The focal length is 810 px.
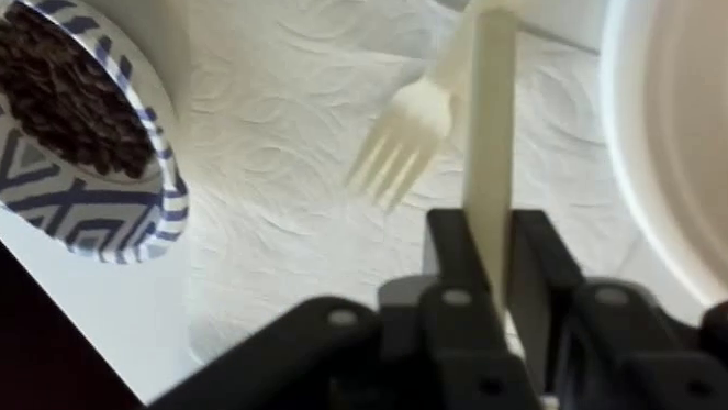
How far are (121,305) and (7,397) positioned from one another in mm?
625

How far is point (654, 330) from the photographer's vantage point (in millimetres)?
121

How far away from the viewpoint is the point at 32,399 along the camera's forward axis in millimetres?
1010

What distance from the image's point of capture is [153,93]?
0.981 ft

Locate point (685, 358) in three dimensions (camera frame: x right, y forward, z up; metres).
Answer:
(0.041, 0.105, -0.020)

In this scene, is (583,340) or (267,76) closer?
(583,340)

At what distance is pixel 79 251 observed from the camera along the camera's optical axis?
1.228ft

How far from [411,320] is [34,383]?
3.296ft

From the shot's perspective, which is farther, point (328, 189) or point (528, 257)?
point (328, 189)

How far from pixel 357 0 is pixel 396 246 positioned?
0.362 ft

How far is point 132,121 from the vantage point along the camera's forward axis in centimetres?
35.2

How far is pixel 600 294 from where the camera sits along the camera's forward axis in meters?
0.130

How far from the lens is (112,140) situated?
14.51 inches

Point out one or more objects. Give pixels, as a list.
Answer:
- white knife [493, 125]

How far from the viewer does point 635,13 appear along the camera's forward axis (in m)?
0.220

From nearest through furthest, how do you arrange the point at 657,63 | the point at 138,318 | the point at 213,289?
1. the point at 657,63
2. the point at 213,289
3. the point at 138,318

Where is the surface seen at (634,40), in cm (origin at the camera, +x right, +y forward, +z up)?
(7.5, 22.6, 4.6)

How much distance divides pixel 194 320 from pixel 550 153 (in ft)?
0.804
